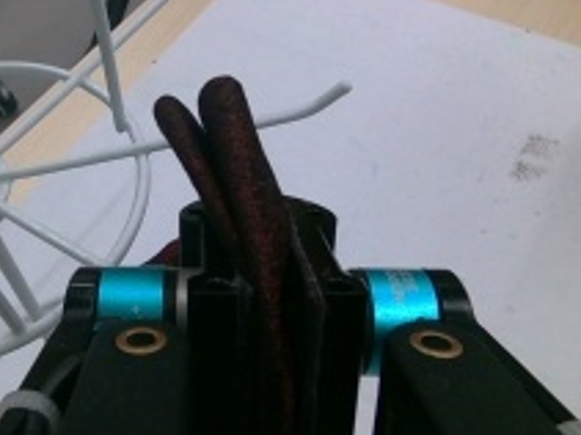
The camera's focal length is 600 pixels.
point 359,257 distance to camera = 40 cm.
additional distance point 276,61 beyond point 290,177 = 7 cm.
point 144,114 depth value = 45 cm.
